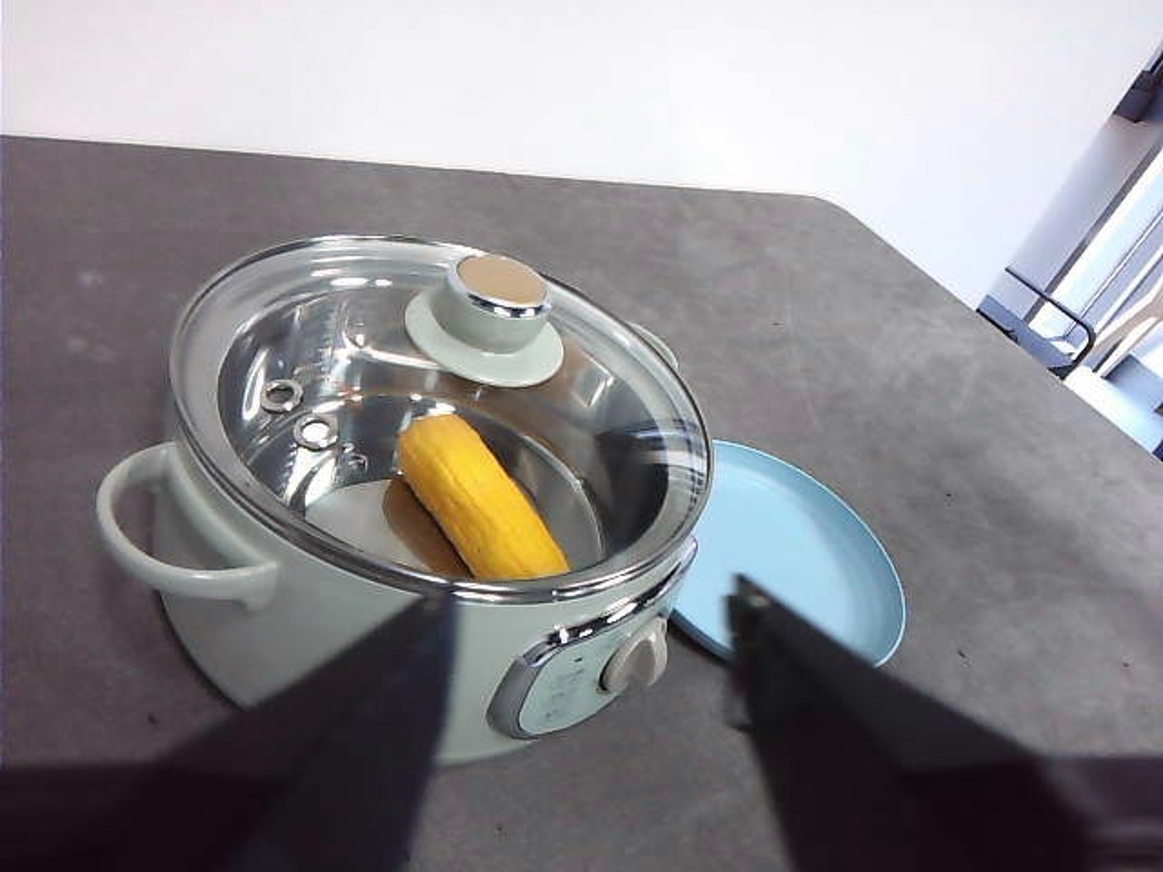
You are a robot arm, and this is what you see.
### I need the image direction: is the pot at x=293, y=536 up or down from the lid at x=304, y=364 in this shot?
down

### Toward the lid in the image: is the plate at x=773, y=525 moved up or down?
up

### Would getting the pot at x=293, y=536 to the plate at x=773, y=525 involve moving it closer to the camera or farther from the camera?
farther

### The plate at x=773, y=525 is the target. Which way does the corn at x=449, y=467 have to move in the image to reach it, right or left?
right

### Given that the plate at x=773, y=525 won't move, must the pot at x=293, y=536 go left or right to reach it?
right

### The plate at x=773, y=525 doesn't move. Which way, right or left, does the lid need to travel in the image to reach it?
right

